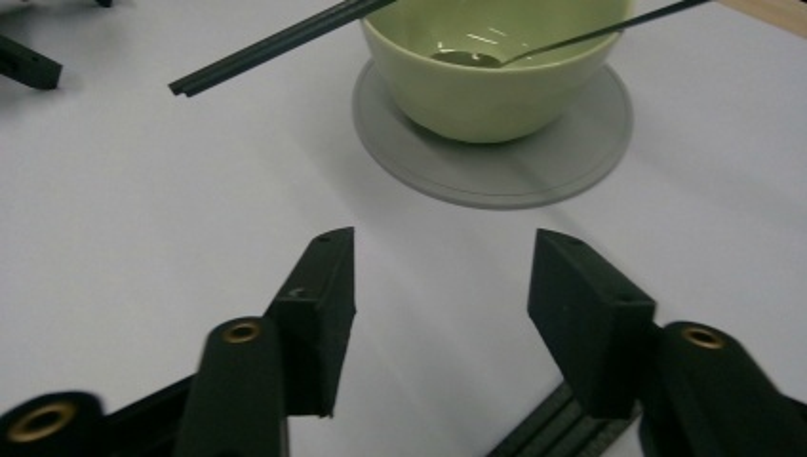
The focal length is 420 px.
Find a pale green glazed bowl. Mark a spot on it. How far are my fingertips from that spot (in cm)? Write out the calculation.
Where the fingertips would meet: at (435, 252), depth ≈ 11.2 cm
Pale green glazed bowl: at (480, 105), depth ≈ 17.0 cm
Forward = object depth − fingertip depth = 17.0 − 11.2 = 5.8 cm
Right of the fingertips ≈ 2.3 cm
Down from the fingertips ≈ -5.7 cm
Total distance = √(forward² + right² + down²) = √(5.8² + 2.3² + (-5.7)²) = 8.5 cm
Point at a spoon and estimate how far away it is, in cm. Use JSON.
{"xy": [463, 56], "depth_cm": 23.7}
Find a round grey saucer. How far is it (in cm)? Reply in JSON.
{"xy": [528, 172], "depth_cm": 21.0}
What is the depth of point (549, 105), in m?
0.179
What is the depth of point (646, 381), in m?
0.068
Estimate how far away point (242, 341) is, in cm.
6.4
